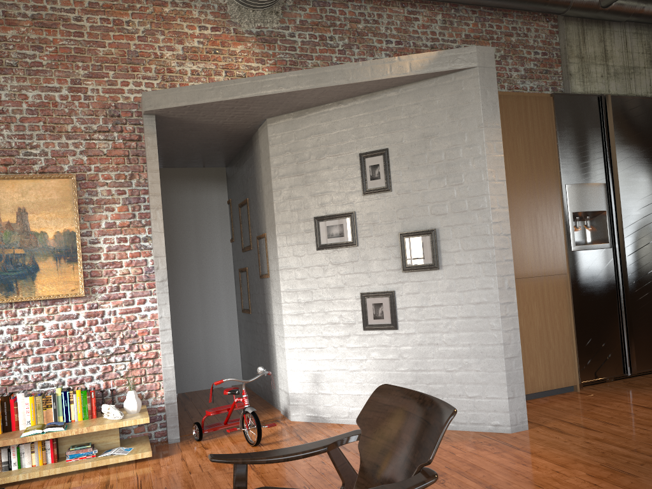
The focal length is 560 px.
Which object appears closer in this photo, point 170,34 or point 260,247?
point 170,34

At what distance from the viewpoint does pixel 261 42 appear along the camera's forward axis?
563cm

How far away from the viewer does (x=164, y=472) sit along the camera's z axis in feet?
13.9

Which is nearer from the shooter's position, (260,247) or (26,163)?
(26,163)

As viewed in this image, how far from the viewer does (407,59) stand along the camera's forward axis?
4.64 metres

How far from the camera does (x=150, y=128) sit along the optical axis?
5086 millimetres

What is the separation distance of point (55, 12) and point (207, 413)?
3801 millimetres

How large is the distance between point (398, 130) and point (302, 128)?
969mm

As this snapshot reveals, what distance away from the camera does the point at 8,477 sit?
13.7 ft

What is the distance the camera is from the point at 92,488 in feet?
13.2

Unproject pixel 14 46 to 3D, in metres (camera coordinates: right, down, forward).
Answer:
(-2.68, -1.86, 4.86)

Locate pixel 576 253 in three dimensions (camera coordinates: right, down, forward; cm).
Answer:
(254, -9, 572)

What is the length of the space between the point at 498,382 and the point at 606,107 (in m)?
3.36

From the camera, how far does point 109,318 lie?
5.02 m

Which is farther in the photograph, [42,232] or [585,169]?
[585,169]

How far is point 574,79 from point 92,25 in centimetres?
545

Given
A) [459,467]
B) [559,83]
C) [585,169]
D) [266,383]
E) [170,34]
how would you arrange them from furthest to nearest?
[559,83], [266,383], [585,169], [170,34], [459,467]

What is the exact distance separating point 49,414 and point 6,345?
71 centimetres

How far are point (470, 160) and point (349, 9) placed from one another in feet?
8.22

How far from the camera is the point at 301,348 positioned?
538cm

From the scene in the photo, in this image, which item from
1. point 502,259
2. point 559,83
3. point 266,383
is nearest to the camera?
point 502,259

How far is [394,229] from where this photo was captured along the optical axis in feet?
16.1

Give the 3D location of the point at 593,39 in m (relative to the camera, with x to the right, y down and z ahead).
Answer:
(3.34, -2.79, 7.04)
